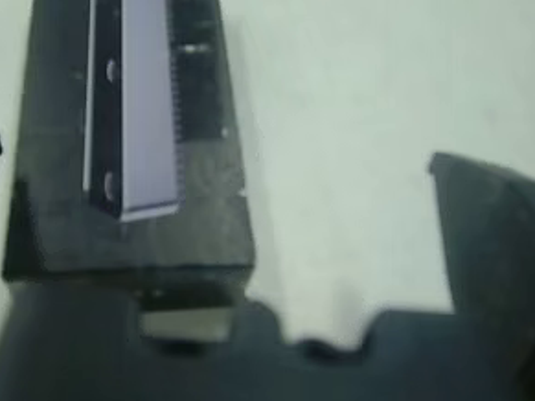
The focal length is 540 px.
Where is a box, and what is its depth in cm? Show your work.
Location: (127, 195)
Opposite edges: (21, 120), (238, 129)
Span in the image = sqrt((238 - 21)^2 + (129 - 120)^2) = 217 px
Actual span: about 5.1 cm
Depth = focal length * actual span / span in the image = 540 * 5.1 / 217 = 12.7 cm
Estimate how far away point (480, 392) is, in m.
0.051
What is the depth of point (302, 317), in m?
0.132
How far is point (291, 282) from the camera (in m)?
0.137
